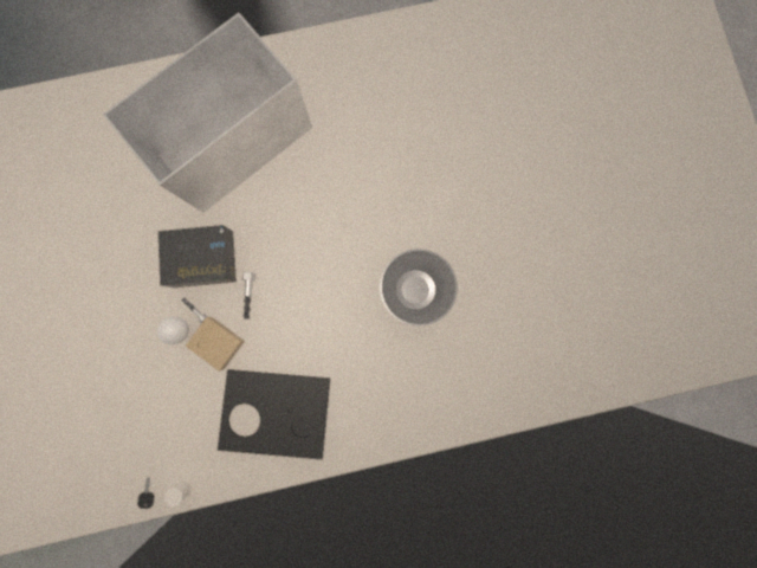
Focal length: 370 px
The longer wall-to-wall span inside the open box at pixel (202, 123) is 8.7 inches.
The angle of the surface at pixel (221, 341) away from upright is 90 deg.
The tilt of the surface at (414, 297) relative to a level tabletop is 1 deg.
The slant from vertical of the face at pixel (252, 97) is 90 deg.
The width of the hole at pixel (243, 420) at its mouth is 1.9 inches.
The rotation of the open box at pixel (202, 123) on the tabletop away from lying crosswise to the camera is 40 deg.
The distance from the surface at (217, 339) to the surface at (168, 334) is 2.6 inches.
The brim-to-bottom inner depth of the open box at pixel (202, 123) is 4.8 inches.
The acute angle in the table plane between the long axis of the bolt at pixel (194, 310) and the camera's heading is 49 deg.
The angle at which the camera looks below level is 84 deg.
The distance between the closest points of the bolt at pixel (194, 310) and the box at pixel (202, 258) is 0.7 inches.
